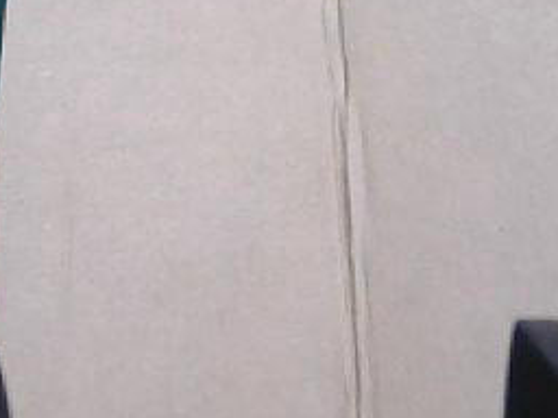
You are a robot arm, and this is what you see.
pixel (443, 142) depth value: 307 mm
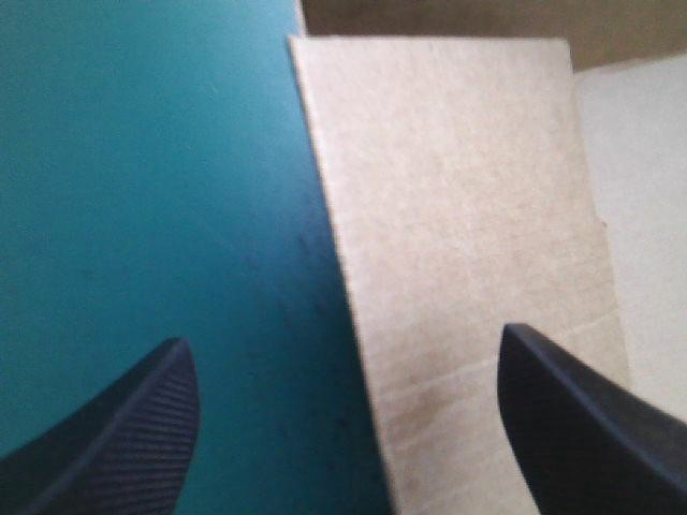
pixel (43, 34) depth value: 261 mm
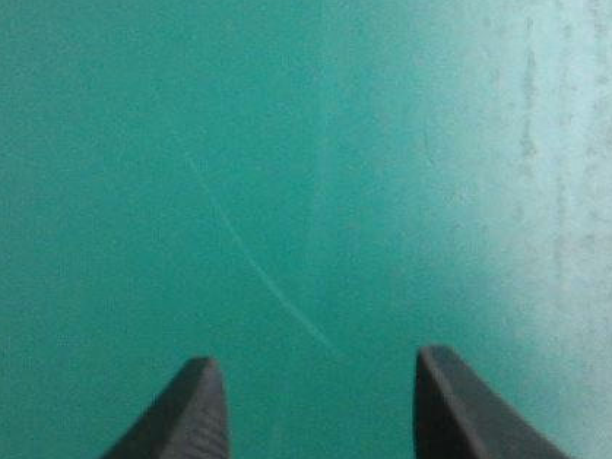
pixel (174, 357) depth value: 261 mm
